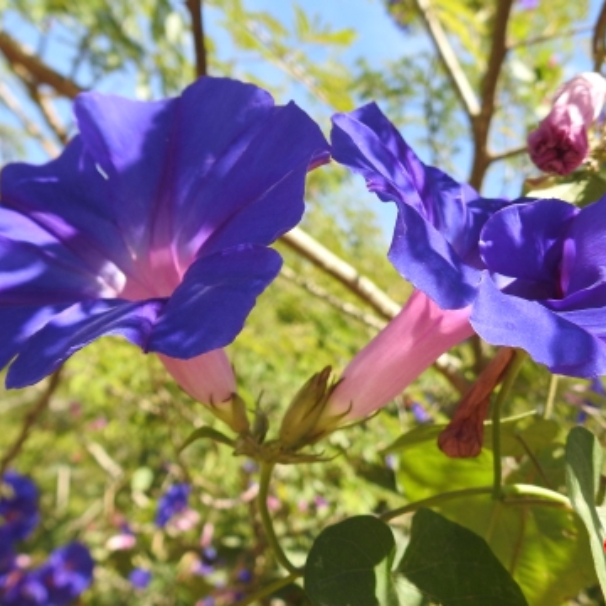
The pink flower tube located at <398, 356> measures 1cm across.
In camera coordinates, the purple morning glory flower located at <120, 239> has a depth of 18cm.
